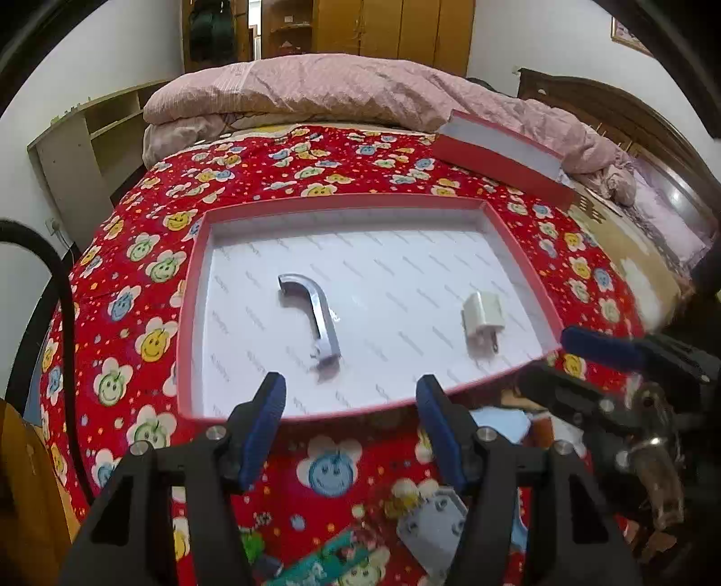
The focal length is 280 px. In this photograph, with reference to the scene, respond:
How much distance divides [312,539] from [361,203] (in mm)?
264

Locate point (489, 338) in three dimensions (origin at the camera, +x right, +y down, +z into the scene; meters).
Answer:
(0.109, 0.023, 0.194)

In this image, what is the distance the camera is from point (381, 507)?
128 mm

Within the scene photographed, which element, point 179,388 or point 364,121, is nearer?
point 179,388

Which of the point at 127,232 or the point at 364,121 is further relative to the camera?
the point at 364,121

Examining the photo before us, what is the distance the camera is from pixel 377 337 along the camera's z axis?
19.4 centimetres

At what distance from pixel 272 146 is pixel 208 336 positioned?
384 mm

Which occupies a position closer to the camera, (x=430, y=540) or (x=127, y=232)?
(x=430, y=540)

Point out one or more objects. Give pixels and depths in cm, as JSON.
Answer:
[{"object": "shallow red-rimmed tray", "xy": [192, 289], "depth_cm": 17.5}, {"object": "white charger plug", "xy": [478, 318], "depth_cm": 18.6}, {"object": "pink quilt", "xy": [316, 90], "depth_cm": 54.4}, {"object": "red box", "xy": [505, 158], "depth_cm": 36.1}, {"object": "grey plate", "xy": [433, 528], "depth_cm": 12.4}, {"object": "curved chrome handle", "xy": [316, 316], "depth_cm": 18.0}]

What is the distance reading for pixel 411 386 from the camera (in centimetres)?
17.8

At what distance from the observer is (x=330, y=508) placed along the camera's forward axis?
0.133 metres

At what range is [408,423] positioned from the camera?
0.165 meters

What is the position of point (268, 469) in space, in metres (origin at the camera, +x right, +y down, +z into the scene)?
(-0.049, 0.097, 0.142)

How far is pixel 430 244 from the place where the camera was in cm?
25.3

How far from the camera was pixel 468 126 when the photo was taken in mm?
468

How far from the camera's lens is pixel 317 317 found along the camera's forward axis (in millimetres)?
180

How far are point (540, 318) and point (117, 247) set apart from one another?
1.434 ft

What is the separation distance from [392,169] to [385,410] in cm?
34.0
